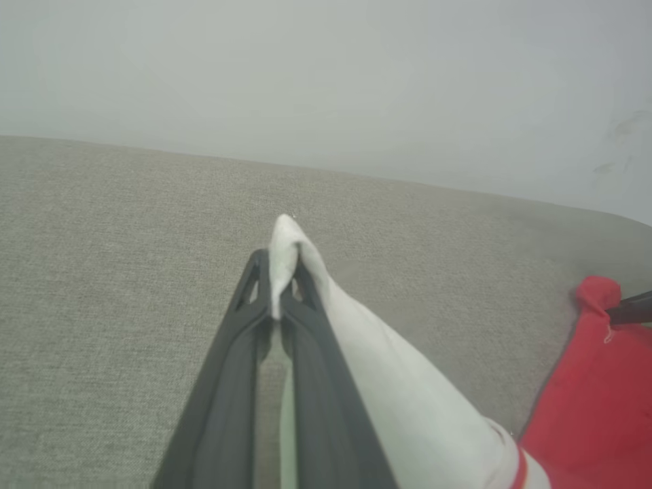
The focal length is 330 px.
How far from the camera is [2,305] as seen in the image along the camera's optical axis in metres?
0.167

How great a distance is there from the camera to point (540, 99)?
1.994 feet

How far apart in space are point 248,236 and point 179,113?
362mm

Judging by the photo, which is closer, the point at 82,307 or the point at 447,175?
the point at 82,307

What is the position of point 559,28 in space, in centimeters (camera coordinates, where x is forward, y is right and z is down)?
(53.8, 37.2, -34.4)

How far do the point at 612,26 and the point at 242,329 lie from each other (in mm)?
780

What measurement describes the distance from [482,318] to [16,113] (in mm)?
687

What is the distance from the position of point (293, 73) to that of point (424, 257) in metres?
0.368

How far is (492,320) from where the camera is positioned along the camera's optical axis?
10.18 inches

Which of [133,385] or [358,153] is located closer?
[133,385]

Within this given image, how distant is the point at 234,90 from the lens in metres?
0.501

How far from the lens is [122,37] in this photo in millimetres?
428

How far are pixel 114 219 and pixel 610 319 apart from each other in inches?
15.85

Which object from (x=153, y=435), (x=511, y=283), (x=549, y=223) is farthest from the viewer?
(x=549, y=223)

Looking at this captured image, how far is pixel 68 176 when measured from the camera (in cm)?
28.0

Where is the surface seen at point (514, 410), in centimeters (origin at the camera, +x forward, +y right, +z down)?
(20.4, 10.9, 9.7)

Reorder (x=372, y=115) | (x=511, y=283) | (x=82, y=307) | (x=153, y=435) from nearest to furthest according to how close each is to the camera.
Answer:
(x=153, y=435) → (x=82, y=307) → (x=511, y=283) → (x=372, y=115)

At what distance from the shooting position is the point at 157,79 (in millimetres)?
470

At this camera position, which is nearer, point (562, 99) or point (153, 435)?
point (153, 435)

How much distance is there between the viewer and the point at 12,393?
13.8 centimetres

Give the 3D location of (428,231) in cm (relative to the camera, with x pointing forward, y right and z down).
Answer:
(34.0, 10.0, -1.4)

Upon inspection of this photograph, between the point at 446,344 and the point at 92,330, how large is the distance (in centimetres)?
21.6

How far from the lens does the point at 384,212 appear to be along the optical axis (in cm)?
35.2
